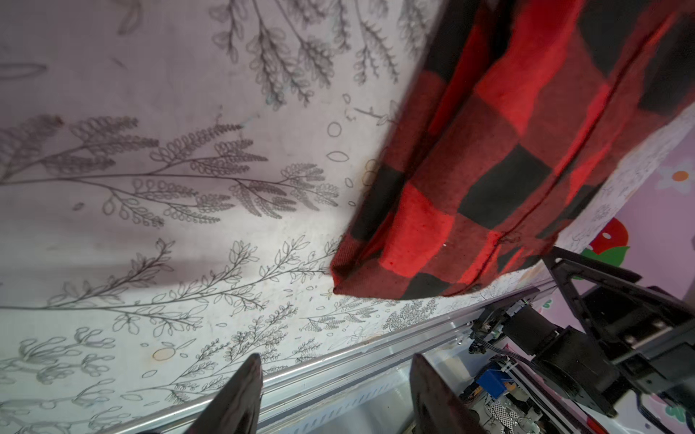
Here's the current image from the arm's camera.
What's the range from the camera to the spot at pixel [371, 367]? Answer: 26.3 centimetres
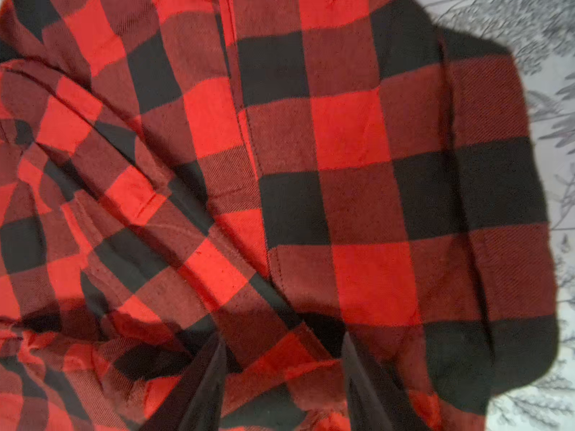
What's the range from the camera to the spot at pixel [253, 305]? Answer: 15.3 centimetres
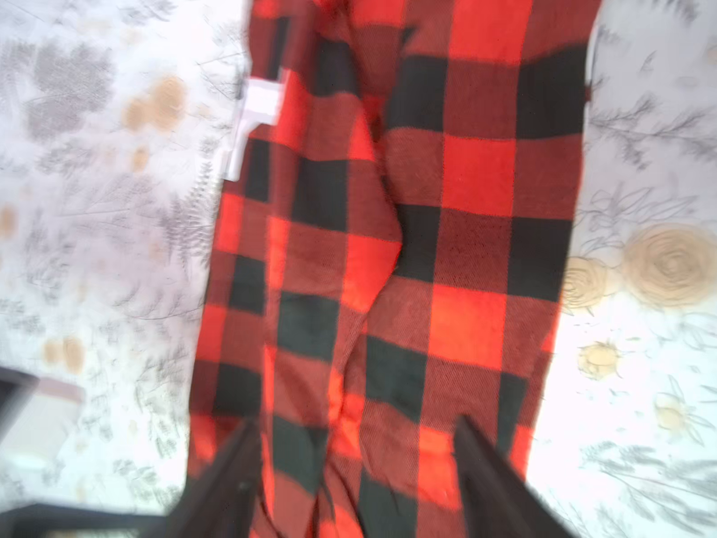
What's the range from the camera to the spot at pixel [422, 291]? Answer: 17.4 centimetres
